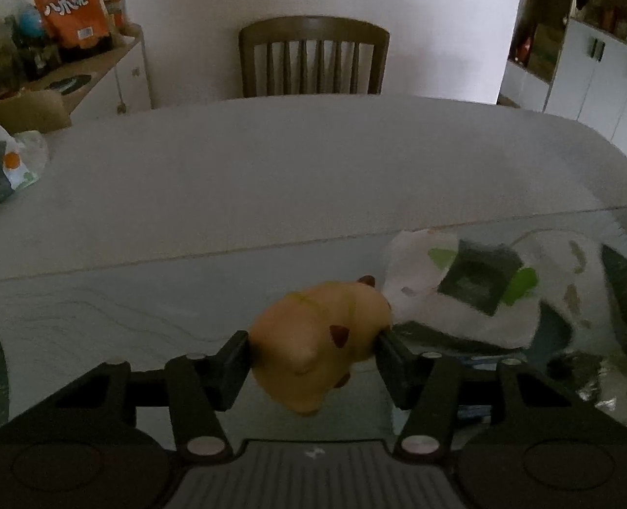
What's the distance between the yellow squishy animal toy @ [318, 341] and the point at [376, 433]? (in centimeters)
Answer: 9.3 centimeters
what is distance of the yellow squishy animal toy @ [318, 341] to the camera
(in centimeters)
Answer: 13.5 centimeters
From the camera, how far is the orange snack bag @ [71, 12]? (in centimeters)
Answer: 59.2 centimeters
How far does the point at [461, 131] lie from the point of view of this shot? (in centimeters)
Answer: 45.9 centimeters
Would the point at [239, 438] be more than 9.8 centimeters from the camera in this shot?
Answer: yep
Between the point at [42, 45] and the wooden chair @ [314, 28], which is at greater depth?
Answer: the wooden chair @ [314, 28]
